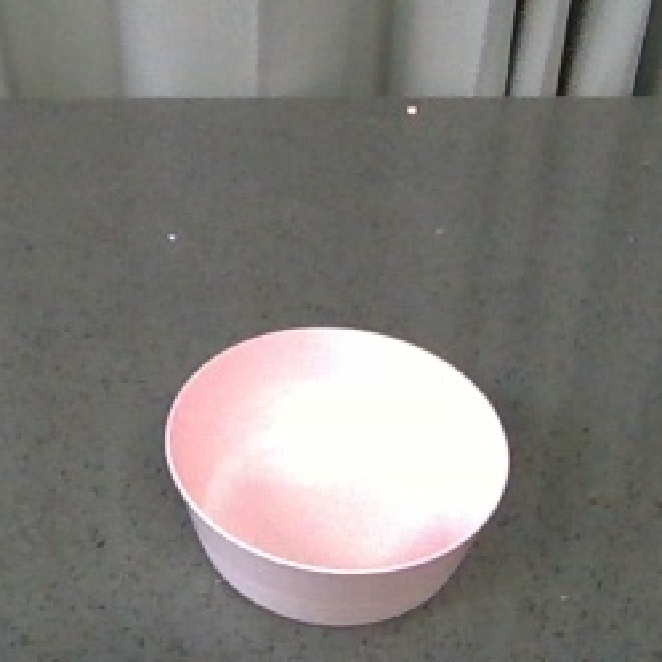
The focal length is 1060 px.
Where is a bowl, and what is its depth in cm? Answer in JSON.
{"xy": [336, 458], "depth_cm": 43.3}
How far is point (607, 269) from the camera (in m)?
0.549
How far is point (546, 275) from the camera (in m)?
0.546
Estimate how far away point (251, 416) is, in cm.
43.4
